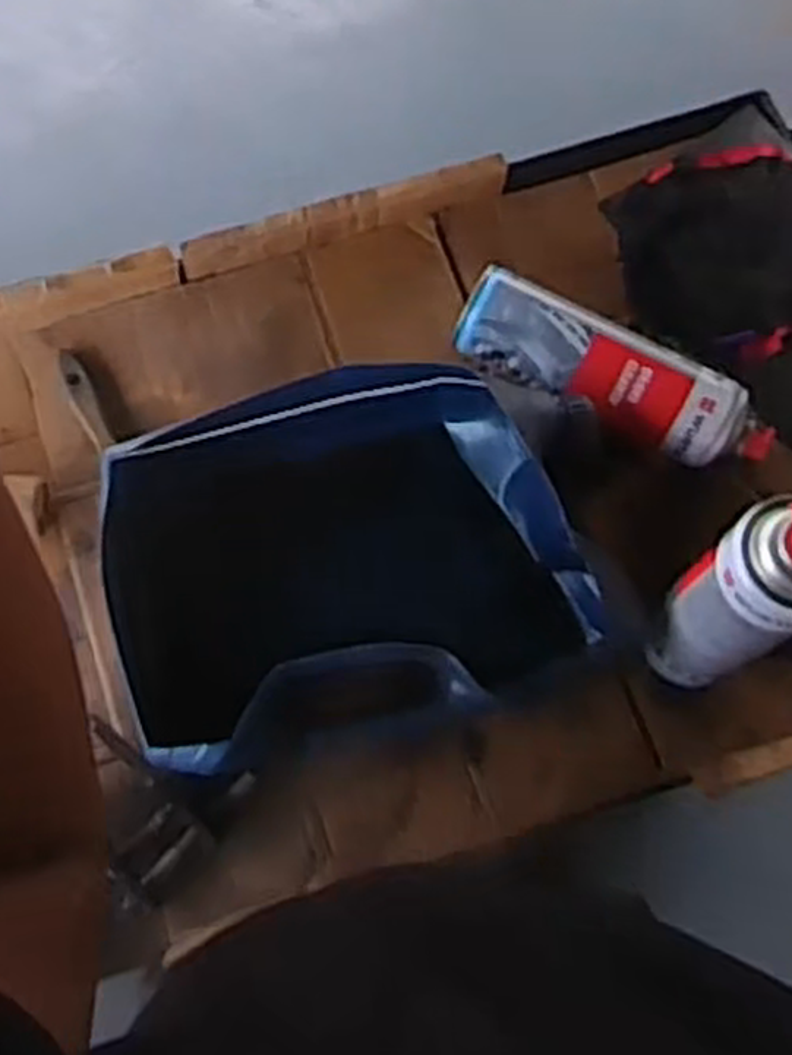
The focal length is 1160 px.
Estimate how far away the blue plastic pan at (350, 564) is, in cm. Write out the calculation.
Edges: (114, 639), (557, 492)
Real size ≈ 30.7 cm
Apparent size = √((557 − 114)² + (639 − 492)²) = 467 px
Distance = focal length × real size ÷ apparent size = 1160 × 30.7 ÷ 467 = 76.3 cm
